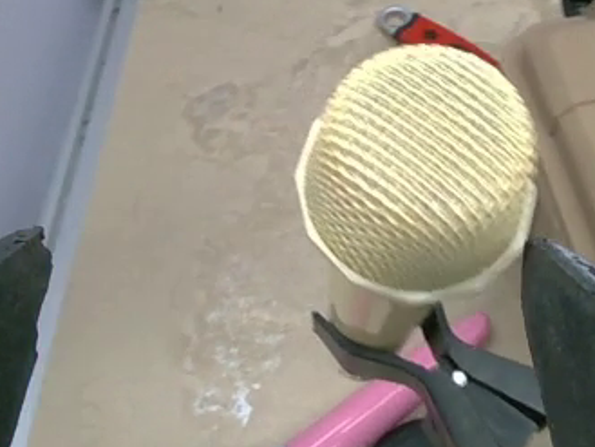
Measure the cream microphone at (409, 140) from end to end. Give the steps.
Physical span: about 4.9 cm
Edges: (386, 50), (451, 297)
Apparent span = sqrt((451 - 386)^2 + (297 - 50)^2) = 255 px
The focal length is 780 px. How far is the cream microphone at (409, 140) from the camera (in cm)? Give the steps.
Distance from the camera = focal length * physical span / apparent span = 780 * 4.9 / 255 = 15.0 cm
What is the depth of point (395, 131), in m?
0.147
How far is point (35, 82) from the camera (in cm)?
70.6
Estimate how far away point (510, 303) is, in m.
0.576
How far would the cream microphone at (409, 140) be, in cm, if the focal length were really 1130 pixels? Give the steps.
Distance from the camera = focal length * physical span / apparent span = 1130 * 4.9 / 255 = 21.7 cm
